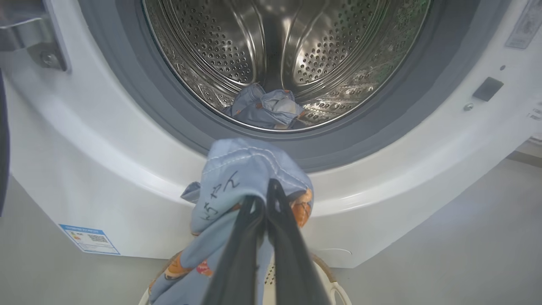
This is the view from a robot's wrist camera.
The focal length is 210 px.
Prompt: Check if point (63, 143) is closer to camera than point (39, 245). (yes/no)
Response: yes

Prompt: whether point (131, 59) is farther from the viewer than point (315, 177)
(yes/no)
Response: no

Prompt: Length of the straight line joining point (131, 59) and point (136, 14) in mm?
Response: roughly 50 mm

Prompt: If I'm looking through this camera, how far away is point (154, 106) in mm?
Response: roughly 209 mm

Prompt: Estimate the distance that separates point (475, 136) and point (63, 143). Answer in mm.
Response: roughly 455 mm

